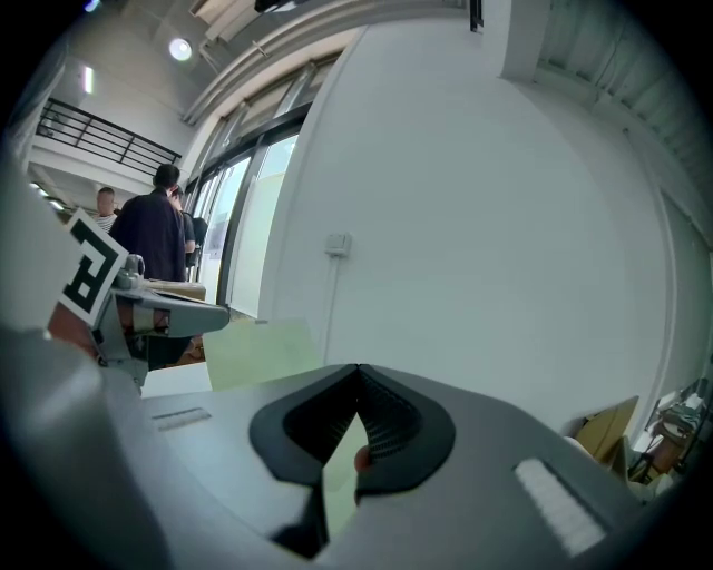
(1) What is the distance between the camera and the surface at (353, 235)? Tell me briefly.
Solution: Measured from the camera, the surface at (353, 235) is 602 mm away.
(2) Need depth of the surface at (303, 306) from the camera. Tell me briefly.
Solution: The z-distance from the camera to the surface at (303, 306) is 651 mm.
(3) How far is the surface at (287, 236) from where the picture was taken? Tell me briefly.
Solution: The camera sees the surface at (287, 236) at a depth of 709 mm.
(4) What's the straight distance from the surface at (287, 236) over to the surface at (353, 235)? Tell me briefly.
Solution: As the crow flies, the surface at (287, 236) to the surface at (353, 235) is 321 mm.
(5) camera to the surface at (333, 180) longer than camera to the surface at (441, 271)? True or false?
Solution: true
